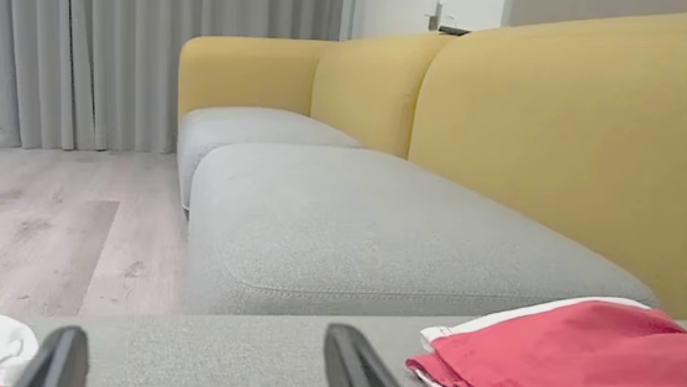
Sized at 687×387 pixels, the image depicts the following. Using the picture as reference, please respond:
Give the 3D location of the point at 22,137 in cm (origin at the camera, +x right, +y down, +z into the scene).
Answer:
(-188.4, -36.2, 338.1)

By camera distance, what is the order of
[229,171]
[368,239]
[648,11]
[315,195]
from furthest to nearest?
[648,11], [229,171], [315,195], [368,239]

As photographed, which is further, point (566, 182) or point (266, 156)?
point (266, 156)

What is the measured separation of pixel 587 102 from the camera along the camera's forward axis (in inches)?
43.88

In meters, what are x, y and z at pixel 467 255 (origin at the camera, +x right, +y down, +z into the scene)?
(0.149, 0.079, 0.798)

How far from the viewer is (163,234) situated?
195.8 cm

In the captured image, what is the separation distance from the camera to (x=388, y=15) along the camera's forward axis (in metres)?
3.00

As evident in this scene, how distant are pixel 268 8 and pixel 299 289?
324.3 centimetres

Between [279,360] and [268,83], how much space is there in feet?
8.51

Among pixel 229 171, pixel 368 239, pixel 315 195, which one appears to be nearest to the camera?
pixel 368 239

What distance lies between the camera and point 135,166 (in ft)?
10.11

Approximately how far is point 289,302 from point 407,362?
29.3 centimetres

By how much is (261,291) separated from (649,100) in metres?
0.64

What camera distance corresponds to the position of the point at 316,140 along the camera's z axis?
188.1 centimetres

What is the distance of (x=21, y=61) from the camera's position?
331.4cm

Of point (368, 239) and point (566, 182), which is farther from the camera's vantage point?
point (566, 182)

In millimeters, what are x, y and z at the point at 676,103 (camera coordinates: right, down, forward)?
(433, -113, 940)

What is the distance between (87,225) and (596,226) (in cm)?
154.7

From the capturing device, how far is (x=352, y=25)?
353.6 cm

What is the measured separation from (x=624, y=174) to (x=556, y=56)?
0.33 m

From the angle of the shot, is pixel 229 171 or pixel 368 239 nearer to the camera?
pixel 368 239

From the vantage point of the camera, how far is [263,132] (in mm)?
1942

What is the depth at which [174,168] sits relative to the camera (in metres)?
3.10
